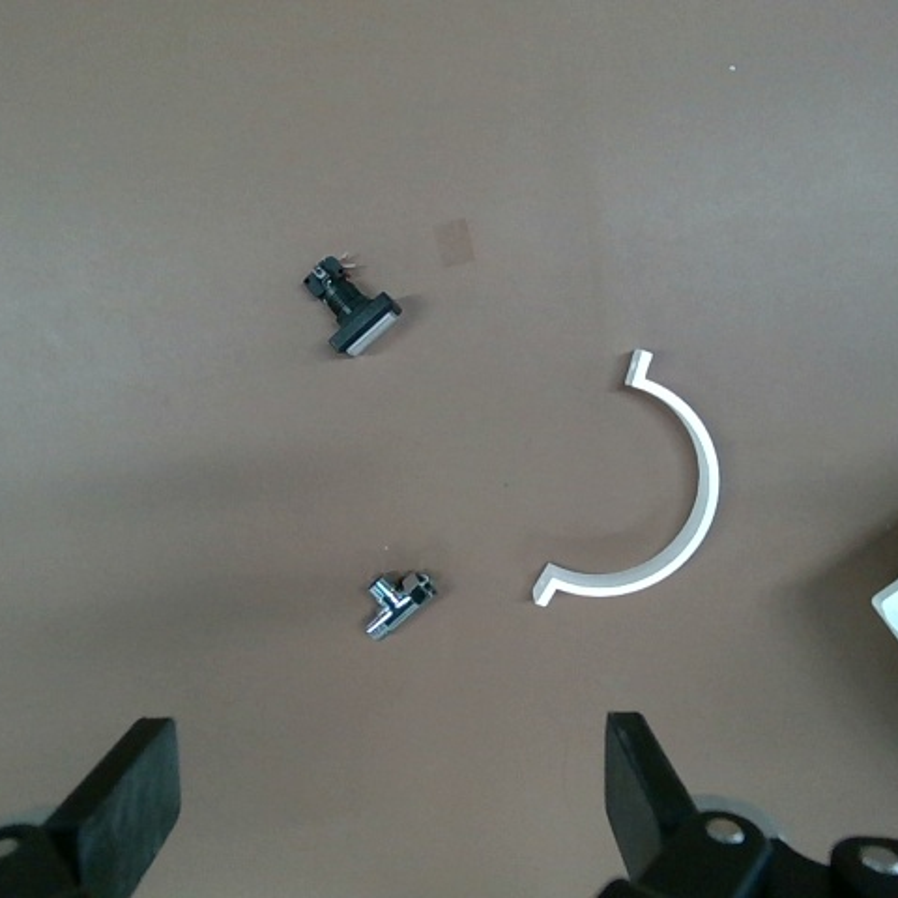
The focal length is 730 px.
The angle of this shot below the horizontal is 81 deg.
